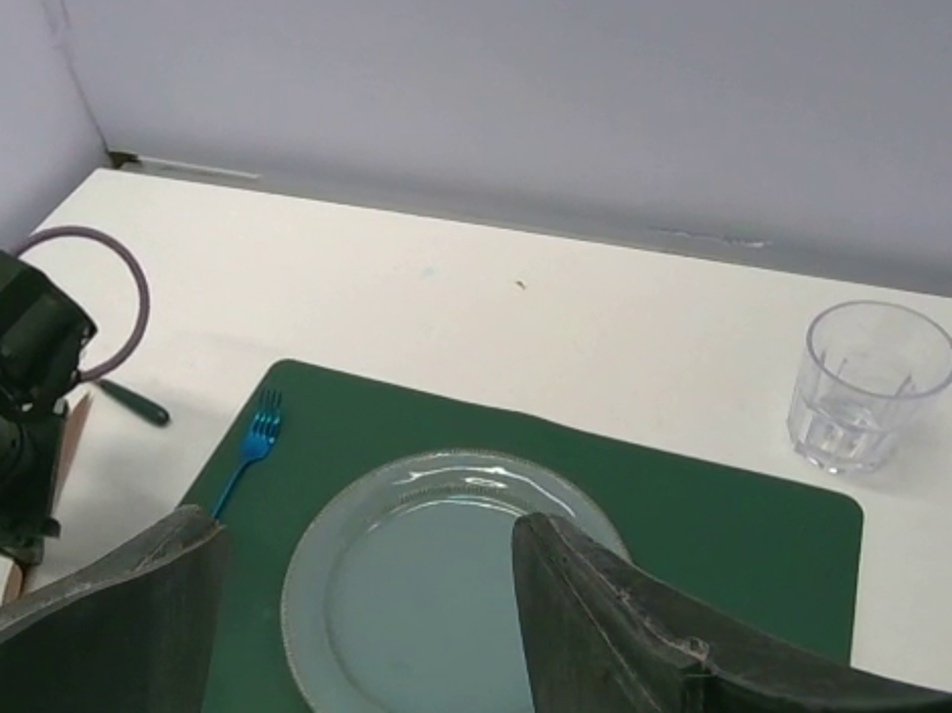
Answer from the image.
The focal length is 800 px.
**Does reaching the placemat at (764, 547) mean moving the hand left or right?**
Right, judging by the image.

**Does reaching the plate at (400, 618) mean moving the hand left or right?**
Right, judging by the image.

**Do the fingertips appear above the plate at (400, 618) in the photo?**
Yes.

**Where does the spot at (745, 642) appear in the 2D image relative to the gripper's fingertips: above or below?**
In the 2D image, the spot at (745, 642) is below the gripper's fingertips.

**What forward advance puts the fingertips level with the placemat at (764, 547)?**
It's 18.8 cm.

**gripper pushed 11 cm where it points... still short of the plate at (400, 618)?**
Yes.

